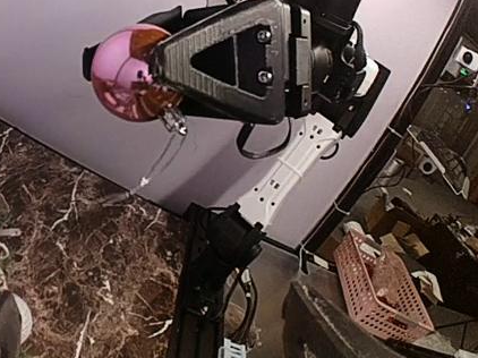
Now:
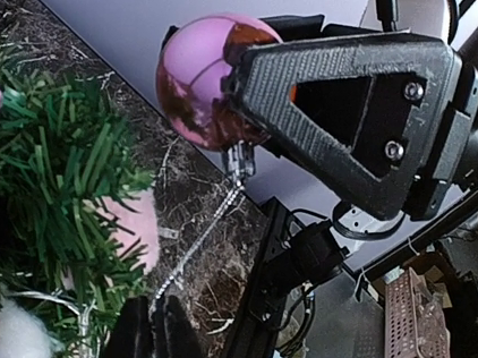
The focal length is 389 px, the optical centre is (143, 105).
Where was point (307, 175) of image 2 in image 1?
[216, 173]
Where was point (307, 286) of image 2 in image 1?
[243, 273]
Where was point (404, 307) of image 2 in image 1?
[355, 265]
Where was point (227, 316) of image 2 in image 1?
[164, 318]
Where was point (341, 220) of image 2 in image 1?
[247, 201]
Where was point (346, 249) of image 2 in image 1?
[259, 224]
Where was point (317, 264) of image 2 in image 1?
[236, 245]
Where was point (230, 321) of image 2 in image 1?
[169, 322]
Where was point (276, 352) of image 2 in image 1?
[227, 340]
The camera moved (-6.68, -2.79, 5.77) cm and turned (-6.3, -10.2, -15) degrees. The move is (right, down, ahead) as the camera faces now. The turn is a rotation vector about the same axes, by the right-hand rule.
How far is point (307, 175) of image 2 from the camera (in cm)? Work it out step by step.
In image 1: (216, 173)
Lens distortion: too large to triangulate
Estimated depth ≈ 72.7 cm
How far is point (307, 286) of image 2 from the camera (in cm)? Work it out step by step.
In image 1: (243, 273)
Lens distortion: too large to triangulate
Estimated depth ≈ 58.6 cm
